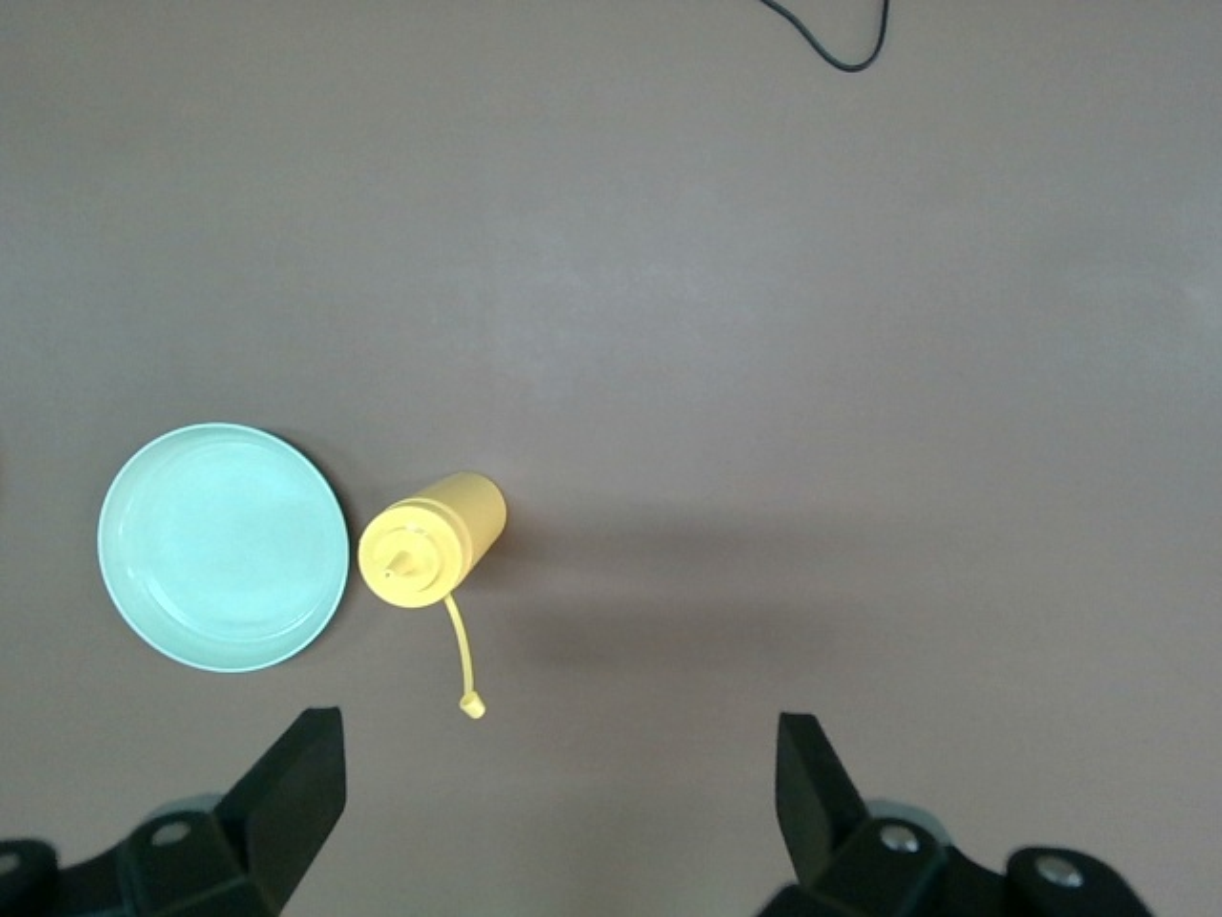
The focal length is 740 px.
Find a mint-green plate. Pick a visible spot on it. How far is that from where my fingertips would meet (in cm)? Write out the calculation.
Where the fingertips would meet: at (567, 731), depth ≈ 16.4 cm
Mint-green plate: at (222, 535), depth ≈ 59.2 cm
Forward = object depth − fingertip depth = 59.2 − 16.4 = 42.8 cm
Right of the fingertips ≈ -30.6 cm
Down from the fingertips ≈ 0.0 cm
Distance = √(forward² + right² + down²) = √(42.8² + (-30.6)² + 0.0²) = 52.6 cm
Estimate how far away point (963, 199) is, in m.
0.570
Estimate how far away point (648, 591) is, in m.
0.598
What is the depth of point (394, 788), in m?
0.617
